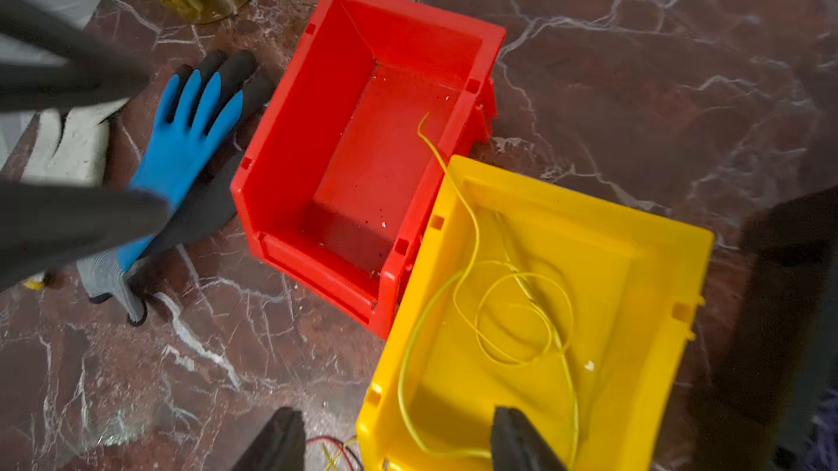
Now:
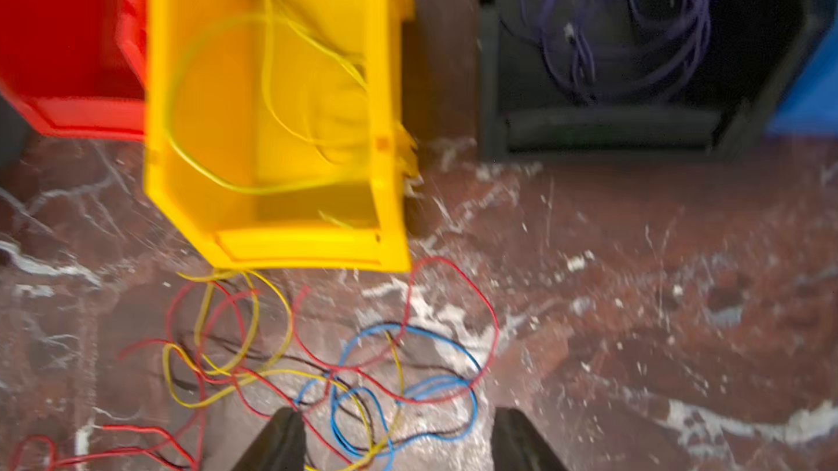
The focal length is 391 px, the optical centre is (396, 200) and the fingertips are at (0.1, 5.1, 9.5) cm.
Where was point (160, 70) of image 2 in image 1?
[407, 322]
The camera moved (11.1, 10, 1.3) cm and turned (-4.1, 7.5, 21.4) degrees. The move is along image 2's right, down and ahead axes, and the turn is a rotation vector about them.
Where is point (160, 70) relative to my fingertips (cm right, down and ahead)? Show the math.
In image 1: (407, 322)
Lens distortion: small
Corrected for the turn = (407, 322) rotated by (4.1, -7.5, -21.4) degrees = (395, 290)
Shift in x = 395 - 160 = 235 px
Pixels from centre = 395 - 396 = -1 px
Depth = (focal length · move right - pixels from centre · move ahead) / shift = (391 · 11.1 - (-1) · 1.3) / 235 = (4340.1 - (-1.3)) / 235 = 4341.4 / 235 = 18.5 cm
Right of the camera ≈ -11.2 cm
Down from the camera ≈ -5.8 cm
Offset = (right, down, depth) - fingertips = (-11.2, -5.8, 18.5) - (0.1, 5.1, 9.5) = (-11.3, -10.9, 9.0) cm
If I closed now, would that point be between the fingertips? no
